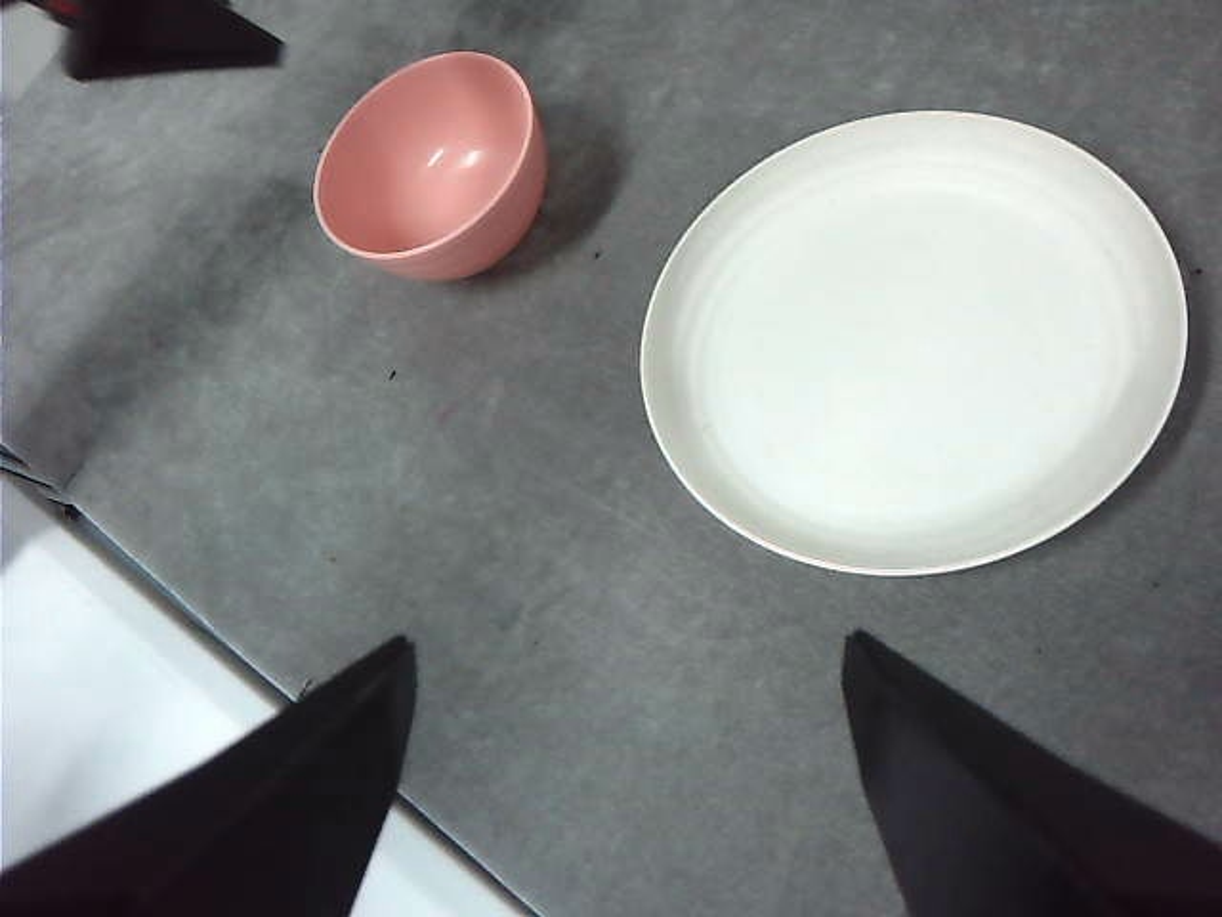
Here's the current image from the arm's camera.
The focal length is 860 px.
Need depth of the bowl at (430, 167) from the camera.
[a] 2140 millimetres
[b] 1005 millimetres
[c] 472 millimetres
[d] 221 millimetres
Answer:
c
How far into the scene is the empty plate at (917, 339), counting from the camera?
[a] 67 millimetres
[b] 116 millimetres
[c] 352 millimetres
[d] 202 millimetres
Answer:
c
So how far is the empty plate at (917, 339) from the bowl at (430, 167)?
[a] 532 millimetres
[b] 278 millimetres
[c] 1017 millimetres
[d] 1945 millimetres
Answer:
b
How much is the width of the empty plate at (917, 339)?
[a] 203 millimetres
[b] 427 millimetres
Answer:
a
